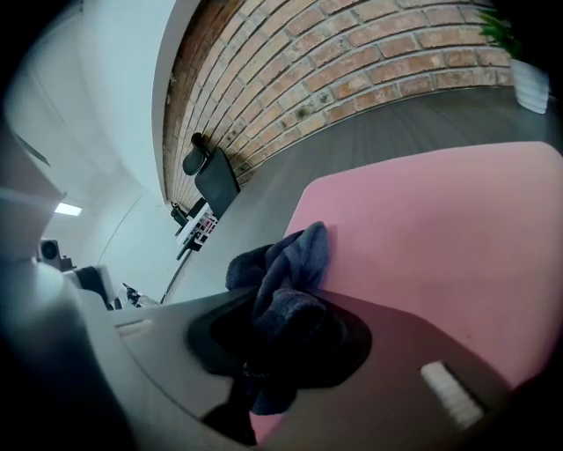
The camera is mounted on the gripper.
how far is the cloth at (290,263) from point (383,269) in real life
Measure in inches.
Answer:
The straight-line distance between point (383,269) and the cloth at (290,263) is 3.1 inches.
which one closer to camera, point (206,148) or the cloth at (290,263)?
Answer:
Out of point (206,148) and the cloth at (290,263), closest to the camera is the cloth at (290,263).
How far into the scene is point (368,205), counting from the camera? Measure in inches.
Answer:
Relative to the camera, point (368,205) sits at a depth of 5.2 inches.
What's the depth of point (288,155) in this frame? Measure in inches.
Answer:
The camera depth at point (288,155) is 17.5 inches.
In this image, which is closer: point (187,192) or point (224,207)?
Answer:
Weighing point (187,192) against point (224,207) for camera distance, the nearer is point (224,207).
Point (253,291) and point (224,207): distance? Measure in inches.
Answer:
The actual distance between point (253,291) and point (224,207) is close to 32.1 inches.
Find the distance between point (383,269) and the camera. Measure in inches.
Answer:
Along the camera's viewing axis, point (383,269) is 3.5 inches out.
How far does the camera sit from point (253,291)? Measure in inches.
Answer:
Point (253,291) has a depth from the camera of 3.5 inches.
